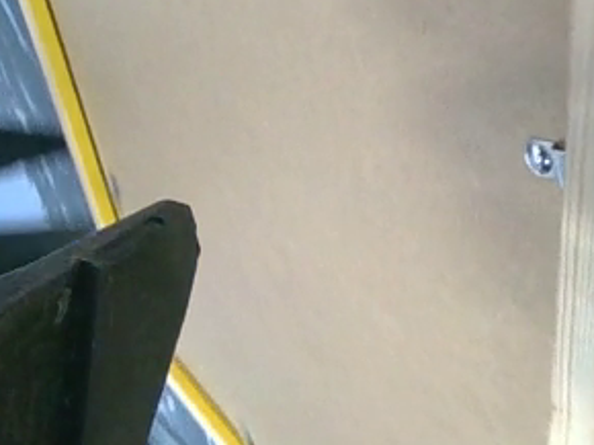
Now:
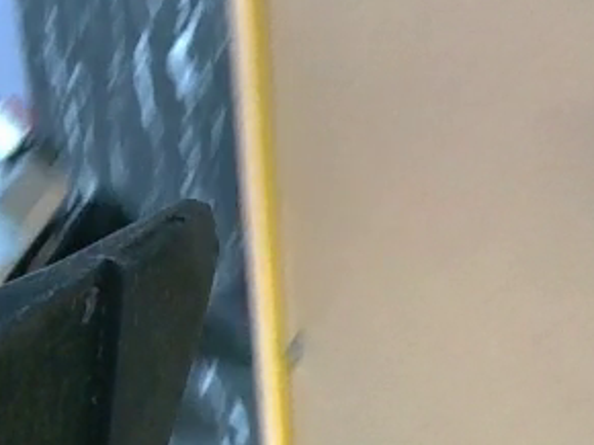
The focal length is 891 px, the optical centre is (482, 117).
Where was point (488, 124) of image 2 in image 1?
[214, 24]
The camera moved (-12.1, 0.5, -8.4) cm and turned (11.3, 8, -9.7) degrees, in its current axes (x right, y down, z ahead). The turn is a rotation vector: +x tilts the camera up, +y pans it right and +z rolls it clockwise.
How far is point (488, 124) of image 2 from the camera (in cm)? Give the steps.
Match in image 1: (214, 24)
Lens distortion: small
Corrected for the turn = (214, 24) rotated by (-11.3, -8, 9.7) degrees = (80, 143)
Shift in x = 80 - 488 = -408 px
Pixels from centre = 80 - 482 = -402 px
Depth = (focal length × move right - pixels from centre × move ahead) / shift = (891 × (-12.1) - (-402) × (-8.4)) / (-408) = (-10781.1 - 3376.8) / (-408) = -14157.9 / (-408) = 34.7 cm
